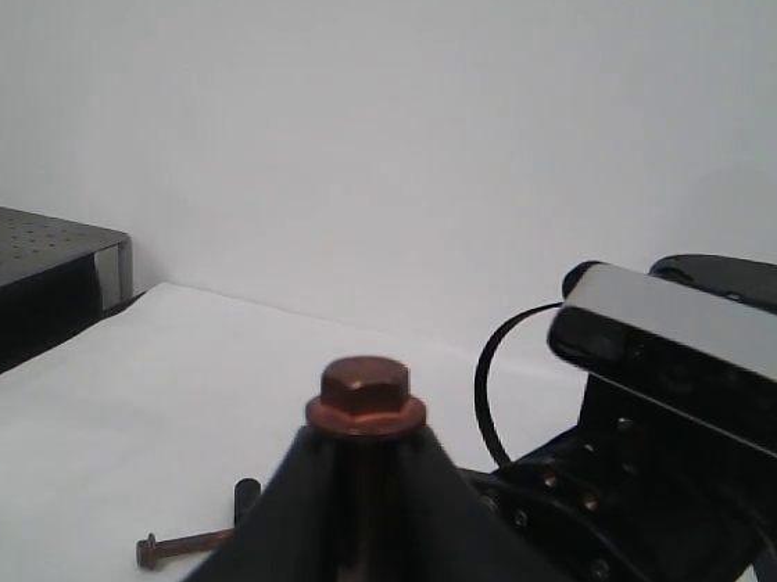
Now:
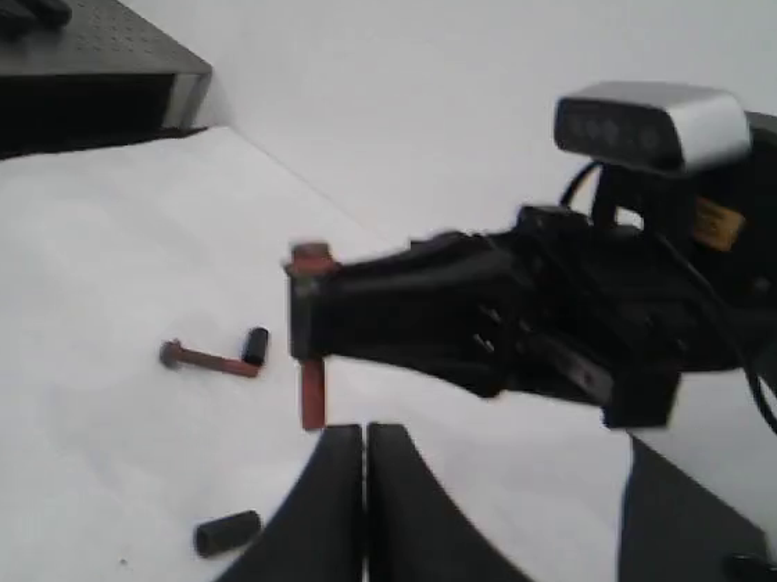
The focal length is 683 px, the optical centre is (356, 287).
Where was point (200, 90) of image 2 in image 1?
[126, 258]
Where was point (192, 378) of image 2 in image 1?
[179, 571]
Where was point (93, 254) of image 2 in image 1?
[39, 475]
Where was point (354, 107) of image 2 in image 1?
[273, 212]
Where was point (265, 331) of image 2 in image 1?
[255, 482]
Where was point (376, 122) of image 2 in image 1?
[300, 217]
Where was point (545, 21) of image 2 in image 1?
[414, 54]
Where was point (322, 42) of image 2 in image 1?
[217, 165]
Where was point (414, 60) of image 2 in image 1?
[309, 143]
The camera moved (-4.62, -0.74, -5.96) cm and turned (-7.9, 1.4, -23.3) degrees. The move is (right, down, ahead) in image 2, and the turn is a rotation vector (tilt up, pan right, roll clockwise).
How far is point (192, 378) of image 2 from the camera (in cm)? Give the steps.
Same point in image 1: (179, 571)
Lens distortion: small
With the camera's turn undone = (179, 571) rotated by (7.9, -1.4, 23.3) degrees = (92, 378)
Shift in x = 92 − 192 = -100 px
Pixels from centre = 92 − 356 = -264 px
Depth = (focal length × move right − pixels from centre × move ahead) ÷ shift = (683 × (-4.62) − (-264) × (-5.96)) ÷ (-100) = (-3155.46 − 1573.44) ÷ (-100) = -4728.9 ÷ (-100) = 47.3 cm
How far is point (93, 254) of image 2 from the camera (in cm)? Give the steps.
Same point in image 1: (39, 475)
Lens distortion: small
With the camera's turn undone = (39, 475) rotated by (7.9, -1.4, 23.3) degrees = (-6, 239)
Shift in x = -6 − 93 = -99 px
Pixels from centre = -6 − 356 = -362 px
Depth = (focal length × move right − pixels from centre × move ahead) ÷ shift = (683 × (-4.62) − (-362) × (-5.96)) ÷ (-99) = (-3155.46 − 2157.52) ÷ (-99) = -5312.98 ÷ (-99) = 53.7 cm
